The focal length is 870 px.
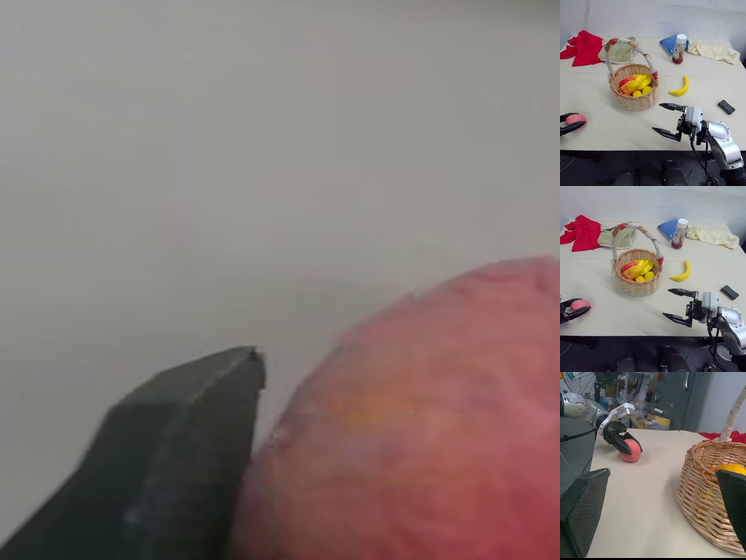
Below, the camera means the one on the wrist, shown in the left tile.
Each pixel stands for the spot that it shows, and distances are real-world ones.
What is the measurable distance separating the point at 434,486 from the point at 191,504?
0.069 feet

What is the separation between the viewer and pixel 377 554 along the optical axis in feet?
0.204

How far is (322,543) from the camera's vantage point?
0.065 meters

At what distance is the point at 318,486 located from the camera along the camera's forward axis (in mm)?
68

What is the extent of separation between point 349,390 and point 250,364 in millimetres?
22

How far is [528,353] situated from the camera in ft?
0.233

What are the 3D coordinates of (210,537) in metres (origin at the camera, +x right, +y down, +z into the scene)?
(-0.006, 0.022, 0.075)

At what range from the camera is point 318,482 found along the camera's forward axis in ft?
0.225

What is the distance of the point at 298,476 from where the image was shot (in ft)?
0.231

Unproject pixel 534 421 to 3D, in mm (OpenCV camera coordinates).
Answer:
(20, 11, 65)

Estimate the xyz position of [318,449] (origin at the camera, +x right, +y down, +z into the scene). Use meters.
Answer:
(0.003, 0.014, 0.071)

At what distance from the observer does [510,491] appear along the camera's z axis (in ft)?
0.200

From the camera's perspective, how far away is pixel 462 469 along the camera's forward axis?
6.3 centimetres

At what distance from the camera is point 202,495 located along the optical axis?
75mm
